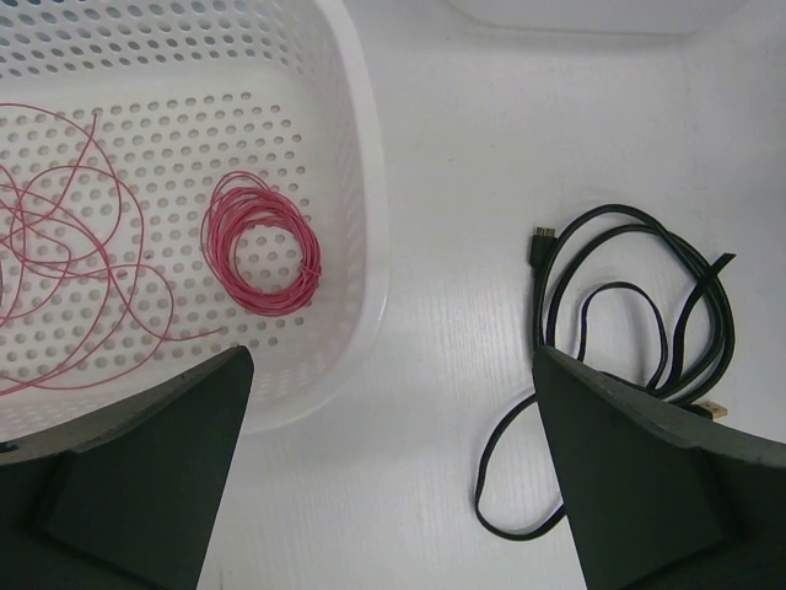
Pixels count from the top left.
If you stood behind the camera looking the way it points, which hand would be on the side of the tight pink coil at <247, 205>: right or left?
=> left
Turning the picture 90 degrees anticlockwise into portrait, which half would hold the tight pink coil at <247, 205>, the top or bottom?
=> bottom
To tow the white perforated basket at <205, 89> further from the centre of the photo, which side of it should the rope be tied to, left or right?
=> left
